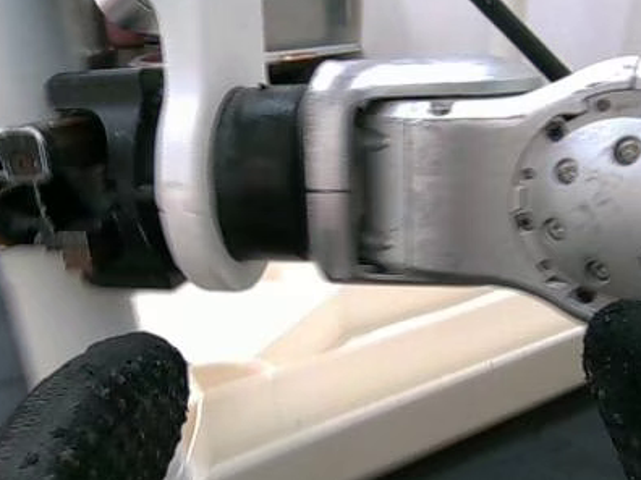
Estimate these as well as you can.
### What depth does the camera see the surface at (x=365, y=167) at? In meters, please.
about 0.147 meters

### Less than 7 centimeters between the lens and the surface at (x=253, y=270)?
no

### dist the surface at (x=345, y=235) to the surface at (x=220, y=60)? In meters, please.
about 0.049 meters

